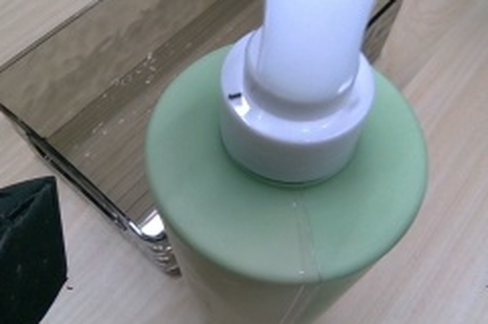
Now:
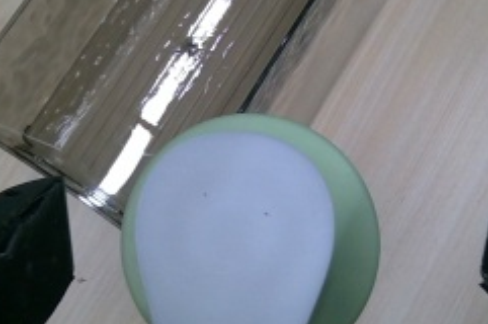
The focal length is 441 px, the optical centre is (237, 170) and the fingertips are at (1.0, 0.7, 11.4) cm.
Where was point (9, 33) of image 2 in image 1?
[58, 34]
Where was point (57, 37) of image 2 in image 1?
[98, 60]
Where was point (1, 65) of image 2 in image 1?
[42, 62]
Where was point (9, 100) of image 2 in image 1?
[36, 102]
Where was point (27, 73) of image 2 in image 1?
[60, 84]
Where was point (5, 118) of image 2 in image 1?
[30, 118]
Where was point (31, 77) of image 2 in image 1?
[63, 89]
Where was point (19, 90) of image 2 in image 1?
[48, 96]
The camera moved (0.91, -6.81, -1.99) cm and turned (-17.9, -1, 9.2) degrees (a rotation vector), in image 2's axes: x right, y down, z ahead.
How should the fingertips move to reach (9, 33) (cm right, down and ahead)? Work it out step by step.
Match in image 1: (58, 34)
Lens distortion: small
Without the rotation = (58, 34) rotated by (17.9, 1, -9.2) degrees = (6, -99)
Parallax in y = -99 - 33 = -132 px
Pixels from centre = -99 - 170 = -269 px
Depth = (focal length × move down - pixels from centre × move ahead) / parallax = (441 × (-6.81) - (-269) × (-1.99)) / (-132) = (-3003.21 - 535.31) / (-132) = -3538.52 / (-132) = 26.8 cm
Right of the camera ≈ -14.0 cm
Down from the camera ≈ -8.4 cm
From the fingertips = (right, down, depth) - fingertips = (-14.0, -8.4, 26.8) - (1.0, 0.7, 11.4) = (-15.0, -9.1, 15.4) cm
Between the fingers? no
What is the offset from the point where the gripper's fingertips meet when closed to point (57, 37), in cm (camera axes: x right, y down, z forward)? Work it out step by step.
Match in image 1: (98, 60)
Lens distortion: small
Without the rotation = (98, 60) rotated by (17.9, 1, -9.2) degrees = (59, -75)
Parallax in y = -75 - 37 = -112 px
Pixels from centre = -75 - 170 = -245 px
Depth = (focal length × move down - pixels from centre × move ahead) / parallax = (441 × (-6.81) - (-245) × (-1.99)) / (-112) = (-3003.21 - 487.55) / (-112) = -3490.76 / (-112) = 31.2 cm
Right of the camera = (x - centre x) × depth / focal length = (57 - 237) × 31.2 / 441 = -12.7 cm
Down from the camera = (y - centre y) × depth / focal length = (37 - 170) × 31.2 / 441 = -9.4 cm
From the fingertips = (right, down, depth) - fingertips = (-12.7, -9.4, 31.2) - (1.0, 0.7, 11.4) = (-13.7, -10.1, 19.8) cm
Between the fingers? no
